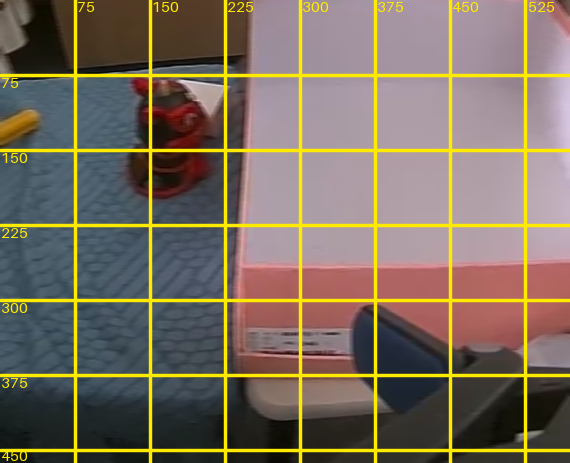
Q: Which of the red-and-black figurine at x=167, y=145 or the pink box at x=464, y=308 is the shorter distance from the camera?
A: pink box
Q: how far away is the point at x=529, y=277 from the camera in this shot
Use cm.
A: 34.0
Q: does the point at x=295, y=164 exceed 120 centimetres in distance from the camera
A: nope
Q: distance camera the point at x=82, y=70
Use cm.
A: 131.6
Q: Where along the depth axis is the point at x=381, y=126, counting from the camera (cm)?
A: 59.4
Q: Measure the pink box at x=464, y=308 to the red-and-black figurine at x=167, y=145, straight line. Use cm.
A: 27.4
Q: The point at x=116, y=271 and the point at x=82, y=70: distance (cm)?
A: 97.9
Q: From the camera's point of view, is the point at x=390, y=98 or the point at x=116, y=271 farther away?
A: point at x=390, y=98
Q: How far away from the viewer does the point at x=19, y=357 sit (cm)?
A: 42.7
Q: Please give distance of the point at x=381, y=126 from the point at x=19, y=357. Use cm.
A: 38.8
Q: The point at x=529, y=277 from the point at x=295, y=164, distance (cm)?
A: 27.0
